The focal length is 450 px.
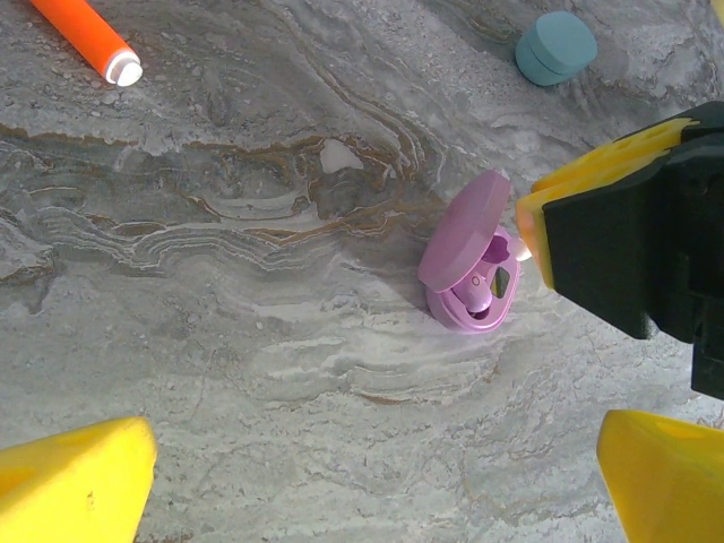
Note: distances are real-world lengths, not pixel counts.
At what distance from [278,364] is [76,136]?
0.377 ft

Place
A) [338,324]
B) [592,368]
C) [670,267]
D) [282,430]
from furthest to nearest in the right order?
[592,368] → [338,324] → [282,430] → [670,267]

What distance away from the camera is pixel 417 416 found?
0.190m

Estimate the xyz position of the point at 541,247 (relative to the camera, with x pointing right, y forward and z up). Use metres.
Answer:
(0.063, 0.161, 0.009)

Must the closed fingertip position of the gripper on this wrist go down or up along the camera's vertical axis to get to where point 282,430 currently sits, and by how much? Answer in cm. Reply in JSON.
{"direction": "down", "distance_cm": 2.4}

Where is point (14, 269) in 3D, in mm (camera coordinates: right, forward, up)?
(-116, 144, 1)

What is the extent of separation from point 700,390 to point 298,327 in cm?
13.8

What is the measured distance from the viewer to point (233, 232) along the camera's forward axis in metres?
0.179

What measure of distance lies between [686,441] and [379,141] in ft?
0.610

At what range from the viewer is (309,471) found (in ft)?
0.541

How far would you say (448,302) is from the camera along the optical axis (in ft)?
0.632

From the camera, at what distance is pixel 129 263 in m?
0.160

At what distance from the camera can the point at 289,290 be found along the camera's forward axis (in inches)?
7.18

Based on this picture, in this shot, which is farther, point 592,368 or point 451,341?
point 592,368

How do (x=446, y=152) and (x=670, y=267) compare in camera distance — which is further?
(x=446, y=152)

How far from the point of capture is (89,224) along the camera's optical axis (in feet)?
0.517

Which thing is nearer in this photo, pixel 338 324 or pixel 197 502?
pixel 197 502

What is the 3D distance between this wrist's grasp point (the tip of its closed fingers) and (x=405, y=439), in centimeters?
9.9

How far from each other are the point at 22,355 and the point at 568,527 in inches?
9.22

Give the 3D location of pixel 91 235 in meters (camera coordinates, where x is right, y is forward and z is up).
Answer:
(-0.099, 0.157, 0.013)

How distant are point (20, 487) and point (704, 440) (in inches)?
4.24

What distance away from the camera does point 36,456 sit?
0.073 m

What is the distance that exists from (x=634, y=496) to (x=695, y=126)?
12.3cm

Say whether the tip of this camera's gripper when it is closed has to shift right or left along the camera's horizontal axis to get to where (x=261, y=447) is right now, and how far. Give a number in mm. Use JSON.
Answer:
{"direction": "left", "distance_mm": 40}

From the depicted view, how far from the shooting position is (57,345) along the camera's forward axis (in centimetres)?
14.3

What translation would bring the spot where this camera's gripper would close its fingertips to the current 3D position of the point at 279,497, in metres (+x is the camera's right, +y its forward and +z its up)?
(-0.033, 0.065, -0.046)

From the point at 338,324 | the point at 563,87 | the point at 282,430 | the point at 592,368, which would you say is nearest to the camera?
the point at 282,430
